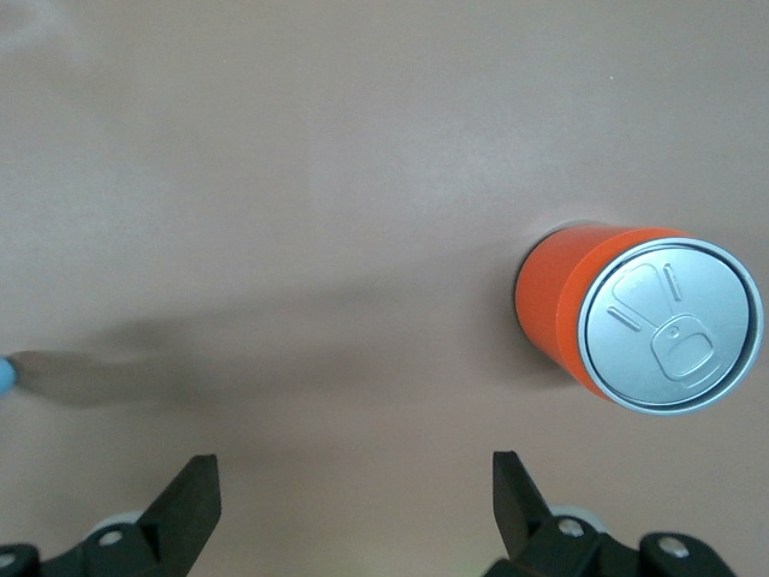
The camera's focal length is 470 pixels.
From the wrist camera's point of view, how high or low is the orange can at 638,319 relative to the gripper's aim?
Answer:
up by 0.3 cm
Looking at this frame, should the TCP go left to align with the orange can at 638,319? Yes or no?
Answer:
no
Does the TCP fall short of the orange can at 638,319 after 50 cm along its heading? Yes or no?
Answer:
no
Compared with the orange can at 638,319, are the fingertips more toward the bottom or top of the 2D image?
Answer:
bottom
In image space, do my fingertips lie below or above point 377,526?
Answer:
above
